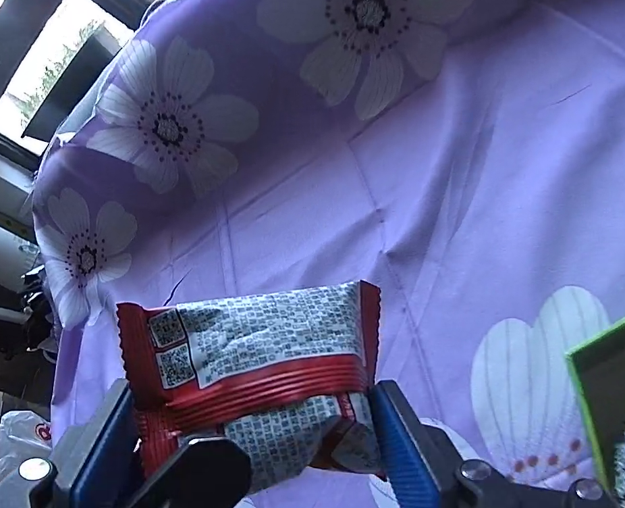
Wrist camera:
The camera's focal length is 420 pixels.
- the spot at (260, 366) camera depth: 4.0 in
- the red-and-white snack packet at (257, 354) distance from lens: 4.1 in
- more distant of the purple floral cloth at (459, 165) / the spot at (160, 128): the spot at (160, 128)
- farther of the spot at (312, 435) and the spot at (251, 222): the spot at (251, 222)
- measured depth of the spot at (82, 94): 43.0 in
